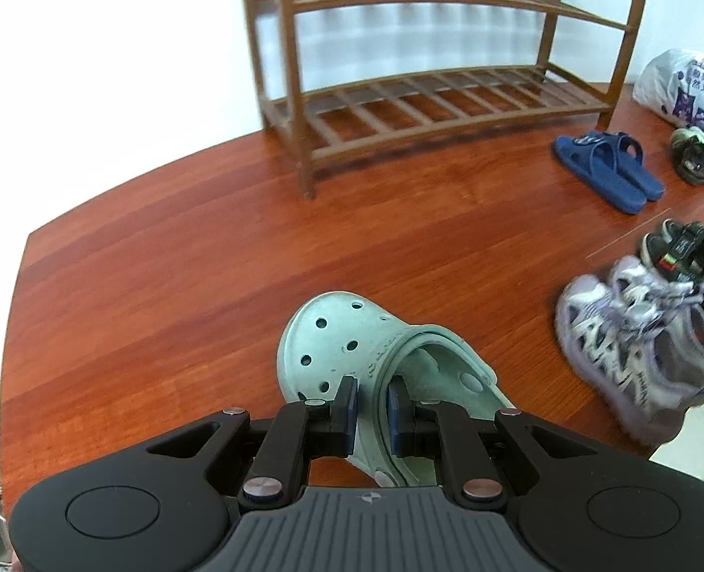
Prompt: Depth ordering question: the surface at (x=393, y=388) in front of the surface at (x=570, y=169) relative to the camera?
Response: Yes.

Prompt: How far does the camera sit from the surface at (x=113, y=444)? Answer in inches. Reply in plain English.
Response: Depth: 11.0 inches.

Prompt: Is the distance from the camera to the surface at (x=320, y=422) smaller than the distance from the camera to the surface at (x=385, y=242)?
Response: Yes.

Prompt: Depth reading at the surface at (x=311, y=291)? Answer in inches. Reply in plain English.
Response: The depth is 15.0 inches.

Prompt: the depth at the surface at (x=113, y=398)? Answer in inches. Reply in plain English.
Response: The camera is 12.2 inches from the surface at (x=113, y=398).

Prompt: distance from the surface at (x=311, y=291) to the surface at (x=113, y=444)? Answer in inches. Reply in plain English.
Response: That's roughly 10.1 inches.

